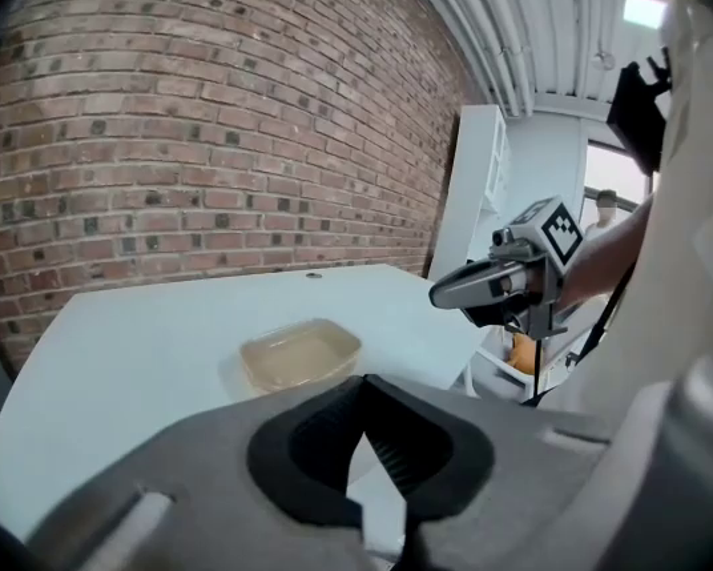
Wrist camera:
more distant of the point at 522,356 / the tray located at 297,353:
point at 522,356
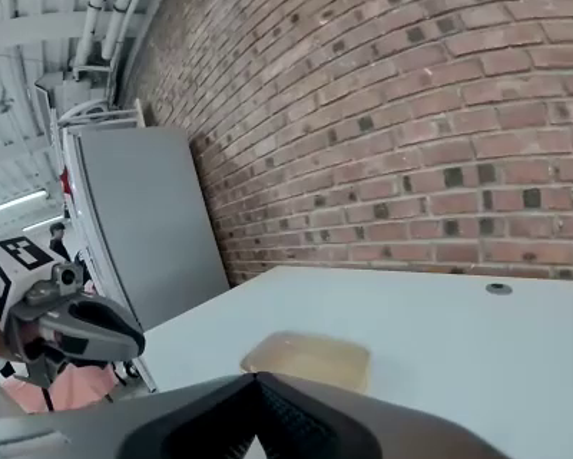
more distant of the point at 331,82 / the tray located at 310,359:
point at 331,82
